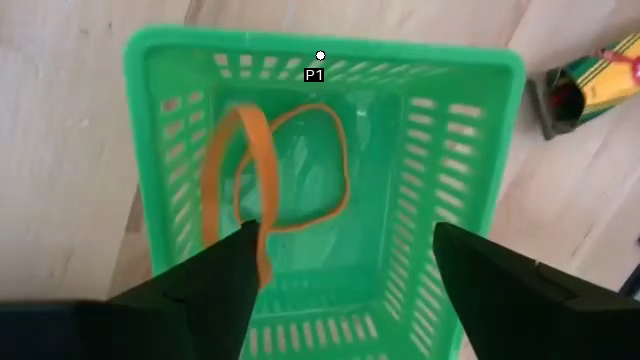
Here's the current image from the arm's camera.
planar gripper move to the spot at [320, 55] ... left: 1 centimeter, up: 6 centimeters
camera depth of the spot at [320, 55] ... 9 centimeters
